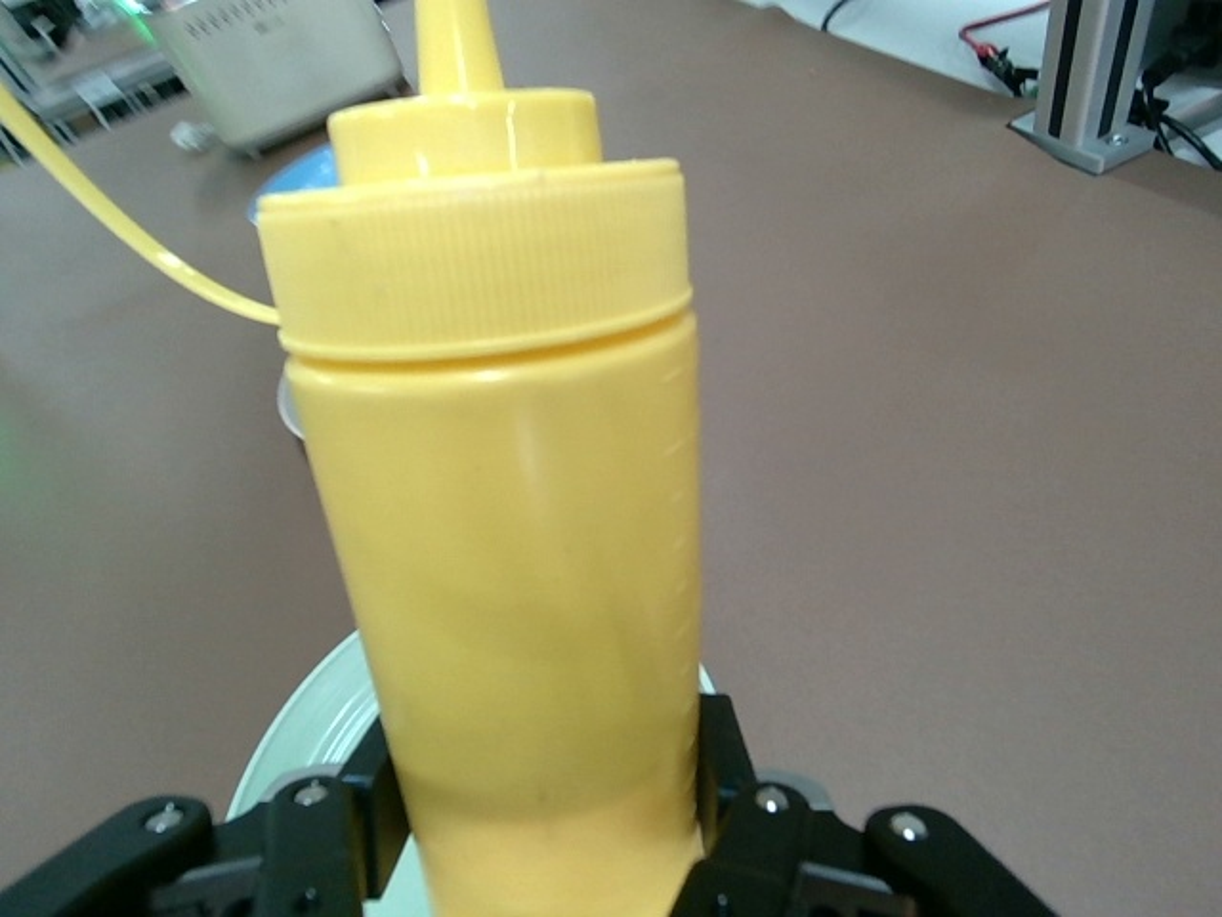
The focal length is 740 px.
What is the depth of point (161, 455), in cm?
52.0
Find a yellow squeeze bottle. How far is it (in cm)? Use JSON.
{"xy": [485, 291], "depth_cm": 7.5}
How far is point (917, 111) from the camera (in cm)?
56.0
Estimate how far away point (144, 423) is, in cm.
55.7
